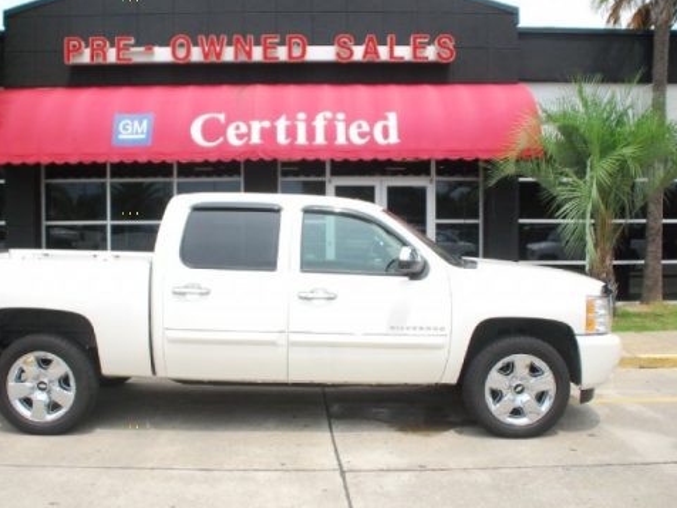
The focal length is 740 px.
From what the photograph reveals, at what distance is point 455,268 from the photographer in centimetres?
597

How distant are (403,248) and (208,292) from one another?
61.3 inches

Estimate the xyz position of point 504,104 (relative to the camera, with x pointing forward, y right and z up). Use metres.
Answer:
(12.90, 2.82, 2.55)

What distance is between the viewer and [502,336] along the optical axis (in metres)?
6.02

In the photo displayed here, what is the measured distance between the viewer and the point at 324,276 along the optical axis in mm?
5814

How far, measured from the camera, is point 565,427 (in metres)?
6.32

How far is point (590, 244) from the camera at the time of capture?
11.0 metres

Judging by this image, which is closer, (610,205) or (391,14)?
(610,205)

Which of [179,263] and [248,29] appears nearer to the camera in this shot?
[179,263]

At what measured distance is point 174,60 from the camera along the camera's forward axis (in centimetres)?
1311

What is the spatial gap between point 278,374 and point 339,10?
937cm

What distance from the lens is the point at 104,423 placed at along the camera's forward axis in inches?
246

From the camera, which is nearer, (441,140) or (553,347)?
(553,347)

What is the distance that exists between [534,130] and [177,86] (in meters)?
6.24

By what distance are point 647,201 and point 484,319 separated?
8.71 m

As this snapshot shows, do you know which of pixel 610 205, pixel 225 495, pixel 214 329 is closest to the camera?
pixel 225 495

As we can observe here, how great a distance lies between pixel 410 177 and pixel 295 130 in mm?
2687

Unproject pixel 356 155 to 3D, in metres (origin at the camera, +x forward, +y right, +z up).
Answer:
(12.22, 0.29, 1.61)

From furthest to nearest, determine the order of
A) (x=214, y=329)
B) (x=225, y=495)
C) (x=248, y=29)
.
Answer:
(x=248, y=29) → (x=214, y=329) → (x=225, y=495)

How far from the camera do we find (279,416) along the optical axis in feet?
21.5

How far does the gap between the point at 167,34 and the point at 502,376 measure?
32.8ft

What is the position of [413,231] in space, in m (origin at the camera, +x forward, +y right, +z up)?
(6.11, 0.61, 0.19)

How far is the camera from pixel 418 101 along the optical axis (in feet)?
42.2
